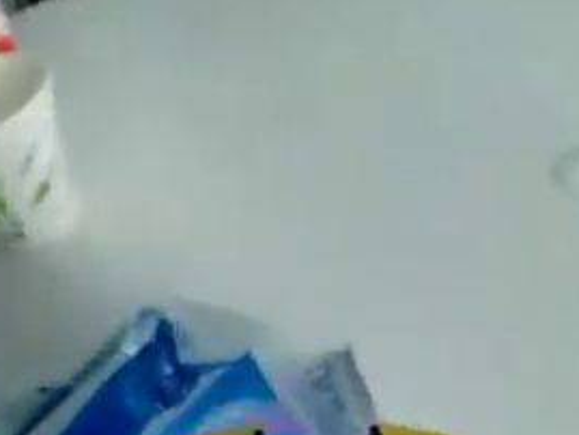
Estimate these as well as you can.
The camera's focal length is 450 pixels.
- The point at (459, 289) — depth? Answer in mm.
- 200 mm.
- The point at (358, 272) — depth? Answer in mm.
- 205 mm.
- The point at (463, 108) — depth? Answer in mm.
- 284 mm.
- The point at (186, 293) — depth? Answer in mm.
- 197 mm.
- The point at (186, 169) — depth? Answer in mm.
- 244 mm.
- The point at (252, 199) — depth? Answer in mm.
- 231 mm.
